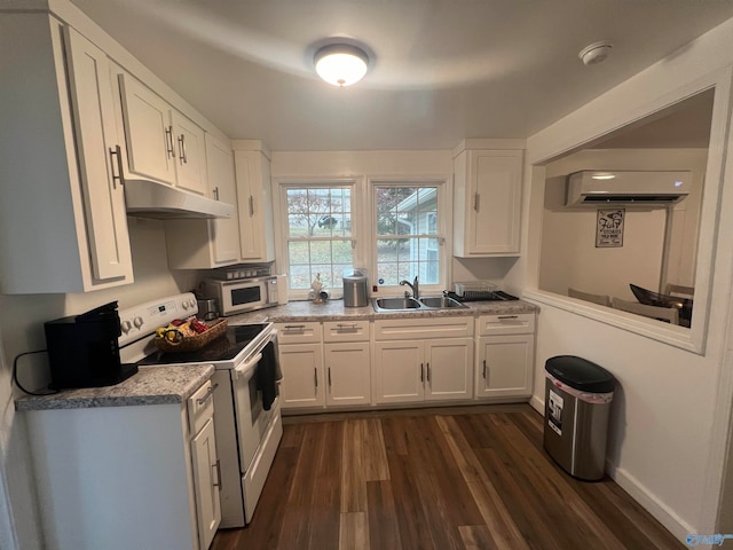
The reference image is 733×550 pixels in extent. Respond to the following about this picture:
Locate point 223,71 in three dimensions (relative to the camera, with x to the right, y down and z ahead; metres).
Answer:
(-0.74, -1.06, 1.43)

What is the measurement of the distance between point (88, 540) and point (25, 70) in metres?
1.82

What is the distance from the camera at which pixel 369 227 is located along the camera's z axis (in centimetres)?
285

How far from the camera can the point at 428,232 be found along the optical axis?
9.75 feet

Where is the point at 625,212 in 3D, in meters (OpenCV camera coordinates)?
(2.64, -0.64, 2.79)

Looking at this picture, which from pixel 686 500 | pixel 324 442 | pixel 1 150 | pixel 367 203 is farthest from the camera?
pixel 367 203

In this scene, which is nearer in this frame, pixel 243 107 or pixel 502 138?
pixel 243 107

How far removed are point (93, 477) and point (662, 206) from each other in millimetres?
4703

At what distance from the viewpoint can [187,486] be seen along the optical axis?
3.71ft

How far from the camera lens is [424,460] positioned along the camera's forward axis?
1.89 m

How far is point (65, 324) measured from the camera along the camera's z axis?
1.11 metres

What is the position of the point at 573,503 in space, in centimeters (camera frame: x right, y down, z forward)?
(118, 130, 157)

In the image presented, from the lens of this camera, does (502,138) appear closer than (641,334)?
No

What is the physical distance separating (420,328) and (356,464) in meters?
1.09

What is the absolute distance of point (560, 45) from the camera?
4.15 feet

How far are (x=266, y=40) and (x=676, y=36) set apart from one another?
1818 millimetres

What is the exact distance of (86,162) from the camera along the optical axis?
3.41 ft

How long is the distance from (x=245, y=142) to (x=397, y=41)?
166cm

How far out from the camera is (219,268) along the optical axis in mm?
2510

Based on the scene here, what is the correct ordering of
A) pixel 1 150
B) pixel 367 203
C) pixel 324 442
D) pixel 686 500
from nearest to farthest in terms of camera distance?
pixel 1 150
pixel 686 500
pixel 324 442
pixel 367 203

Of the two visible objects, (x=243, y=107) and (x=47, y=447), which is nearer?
(x=47, y=447)

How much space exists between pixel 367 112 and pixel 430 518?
8.25ft

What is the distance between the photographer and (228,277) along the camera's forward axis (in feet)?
7.39
